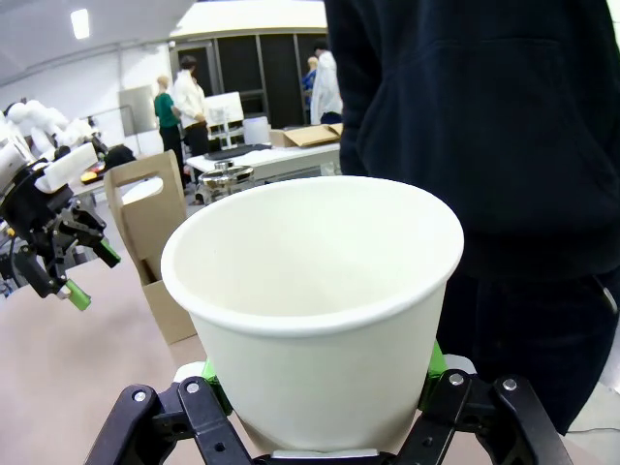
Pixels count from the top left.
does the spot at pixel x=29, y=416 sit closer to the lens than the spot at pixel x=32, y=125 does
A. Yes
B. No
A
Please report the distance between the lens and the spot at pixel x=95, y=114.
A. 2.86 meters
B. 5.02 meters
B
Depth estimate for the spot at pixel x=68, y=205, please.
A. 0.18 meters
B. 0.37 meters
B
